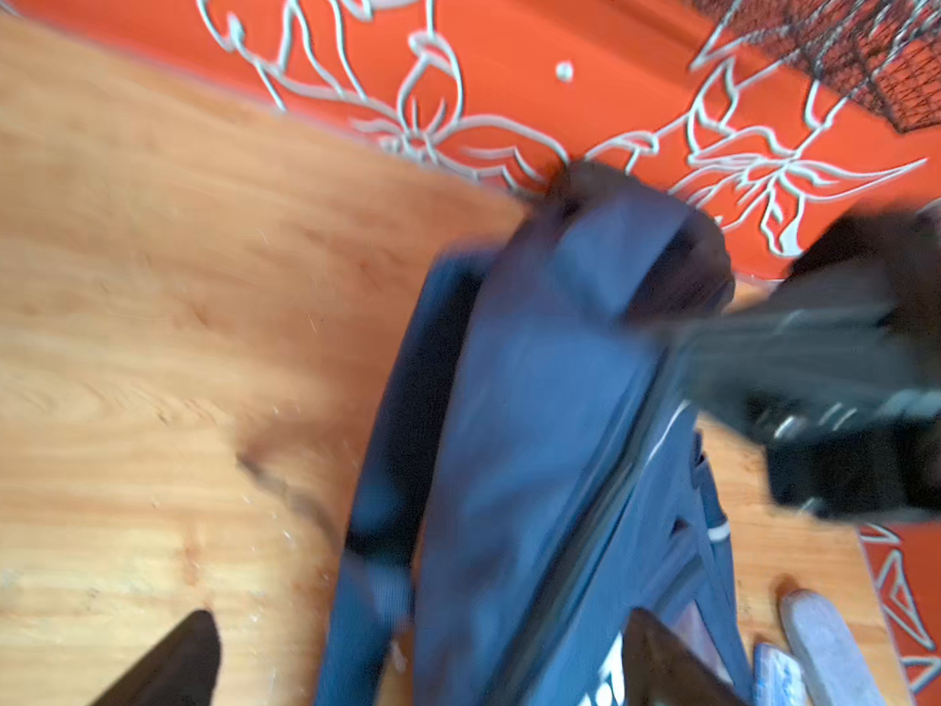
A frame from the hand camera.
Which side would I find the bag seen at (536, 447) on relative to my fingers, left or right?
From what I can see, right.
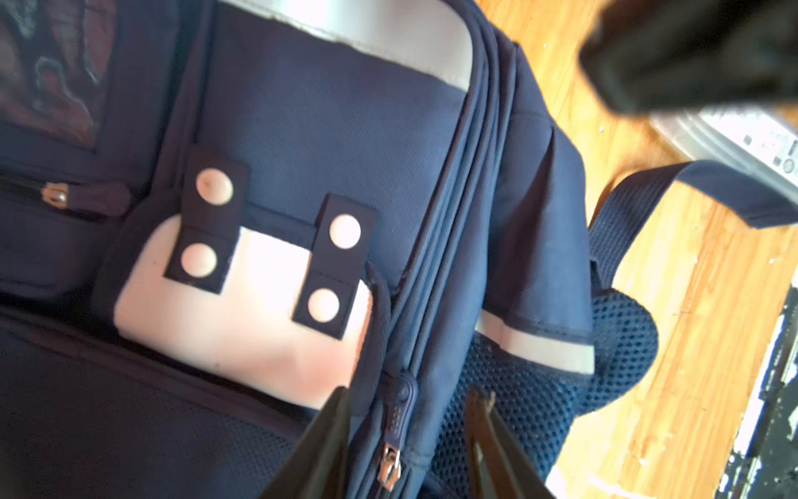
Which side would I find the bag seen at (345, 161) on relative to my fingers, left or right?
From what I can see, left.
